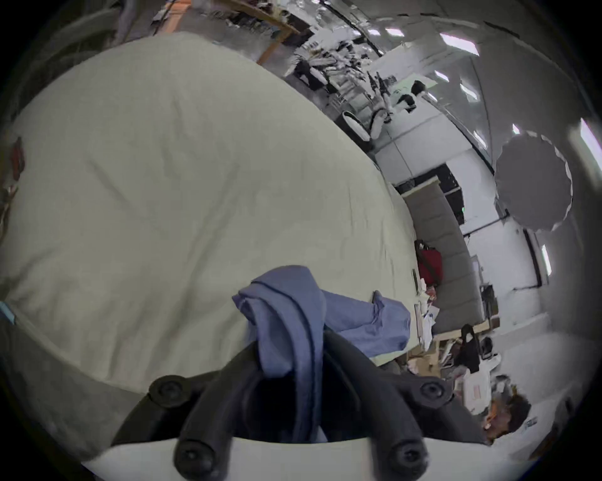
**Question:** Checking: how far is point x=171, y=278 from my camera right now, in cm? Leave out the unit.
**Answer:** 17.6

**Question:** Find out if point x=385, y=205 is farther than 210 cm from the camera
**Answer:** No.

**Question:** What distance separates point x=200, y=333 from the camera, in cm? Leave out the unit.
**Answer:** 17.5

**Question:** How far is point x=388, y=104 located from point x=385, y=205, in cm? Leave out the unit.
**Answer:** 188.8

